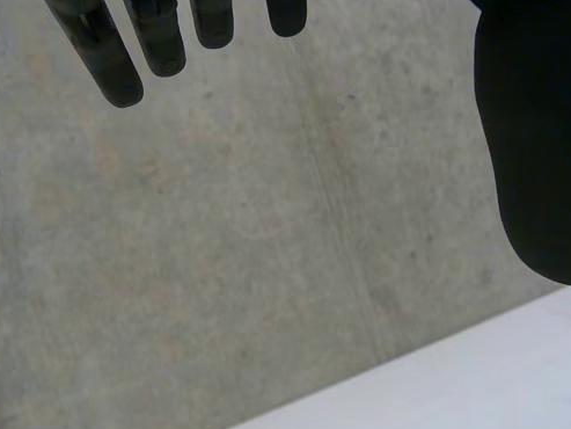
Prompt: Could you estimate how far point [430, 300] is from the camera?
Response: around 74.4 centimeters

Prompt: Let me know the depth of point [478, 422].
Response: around 56.4 centimeters

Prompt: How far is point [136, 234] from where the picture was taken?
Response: around 66.5 centimeters

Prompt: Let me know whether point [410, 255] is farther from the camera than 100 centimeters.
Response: no

